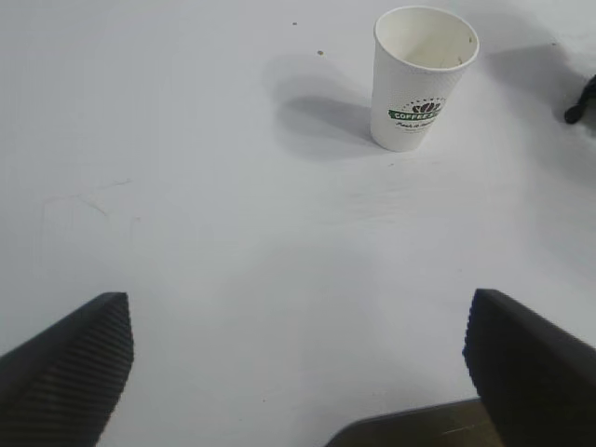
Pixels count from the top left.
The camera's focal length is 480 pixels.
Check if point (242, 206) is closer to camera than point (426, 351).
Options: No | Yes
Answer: No
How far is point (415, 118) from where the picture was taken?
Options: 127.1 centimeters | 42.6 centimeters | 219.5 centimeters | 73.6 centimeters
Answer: 42.6 centimeters
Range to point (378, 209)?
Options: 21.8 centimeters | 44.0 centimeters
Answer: 44.0 centimeters
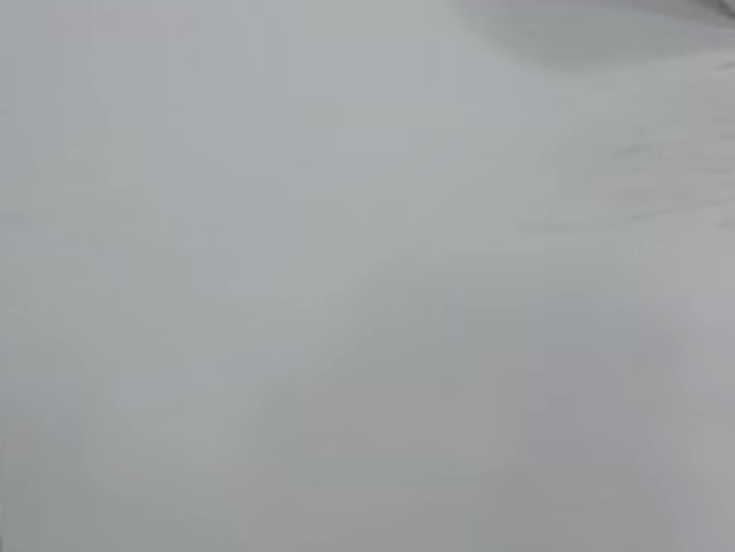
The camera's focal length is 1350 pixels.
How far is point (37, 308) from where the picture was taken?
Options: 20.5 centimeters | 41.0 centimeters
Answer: 41.0 centimeters
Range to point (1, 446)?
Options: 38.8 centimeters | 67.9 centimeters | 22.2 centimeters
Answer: 38.8 centimeters
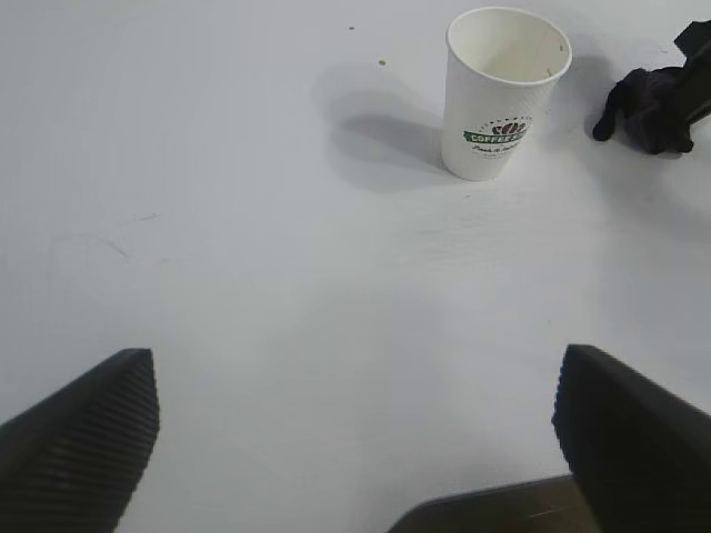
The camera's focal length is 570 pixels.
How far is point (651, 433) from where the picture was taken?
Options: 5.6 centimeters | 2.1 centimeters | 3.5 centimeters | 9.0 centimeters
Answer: 9.0 centimeters
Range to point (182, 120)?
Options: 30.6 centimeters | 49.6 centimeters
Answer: 49.6 centimeters
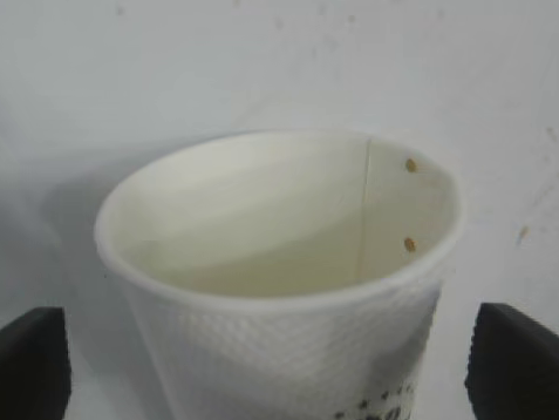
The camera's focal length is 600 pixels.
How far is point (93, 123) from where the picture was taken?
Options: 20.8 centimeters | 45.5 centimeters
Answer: 20.8 centimeters
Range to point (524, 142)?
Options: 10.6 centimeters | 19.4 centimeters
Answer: 19.4 centimeters
